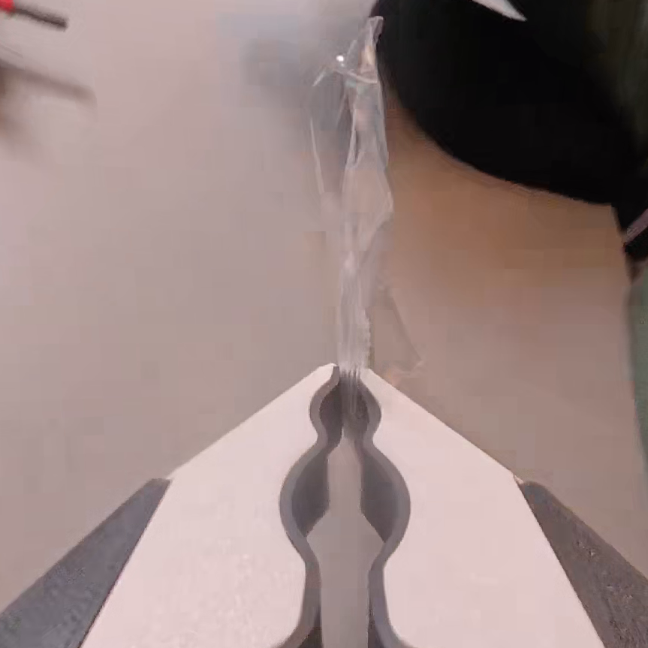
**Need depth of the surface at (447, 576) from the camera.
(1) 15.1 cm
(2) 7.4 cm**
2

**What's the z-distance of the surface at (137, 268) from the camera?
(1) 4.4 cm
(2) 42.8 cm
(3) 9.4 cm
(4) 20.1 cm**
4

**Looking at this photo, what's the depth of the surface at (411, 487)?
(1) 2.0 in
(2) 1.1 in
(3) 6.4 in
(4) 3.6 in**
4

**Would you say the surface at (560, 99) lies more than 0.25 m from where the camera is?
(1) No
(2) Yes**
2

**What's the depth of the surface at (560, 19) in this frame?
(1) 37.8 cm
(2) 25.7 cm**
1

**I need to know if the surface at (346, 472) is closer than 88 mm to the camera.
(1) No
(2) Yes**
1

